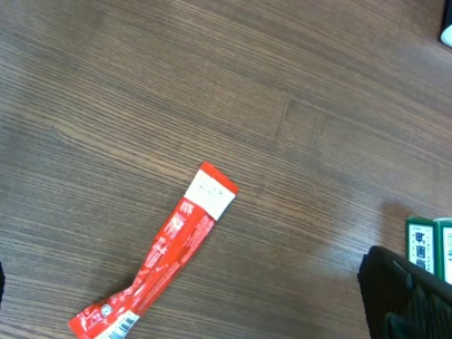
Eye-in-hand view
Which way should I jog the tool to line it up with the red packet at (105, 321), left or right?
Left.

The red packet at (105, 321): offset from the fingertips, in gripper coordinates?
0.051 m left, then 0.141 m down, then 0.090 m forward.

